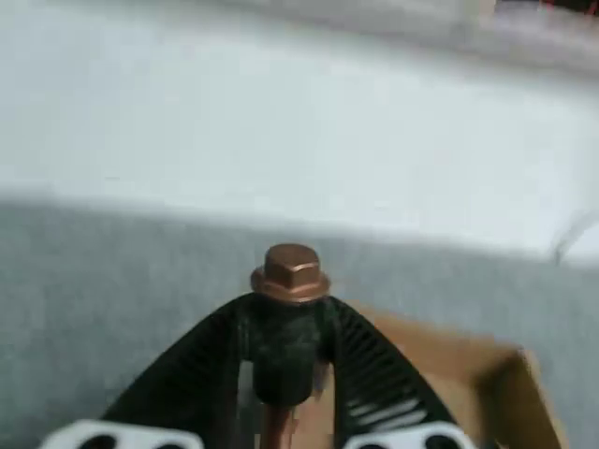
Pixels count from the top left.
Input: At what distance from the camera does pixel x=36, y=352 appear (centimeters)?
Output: Roughly 27.8cm.
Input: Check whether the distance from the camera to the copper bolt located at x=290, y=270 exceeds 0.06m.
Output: yes
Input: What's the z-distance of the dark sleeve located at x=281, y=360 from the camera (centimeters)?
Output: Approximately 10.9cm.
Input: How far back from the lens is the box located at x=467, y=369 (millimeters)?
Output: Roughly 289mm.
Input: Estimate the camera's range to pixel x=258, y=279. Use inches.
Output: Maybe 4.6in.
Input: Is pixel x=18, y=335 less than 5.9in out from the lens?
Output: no
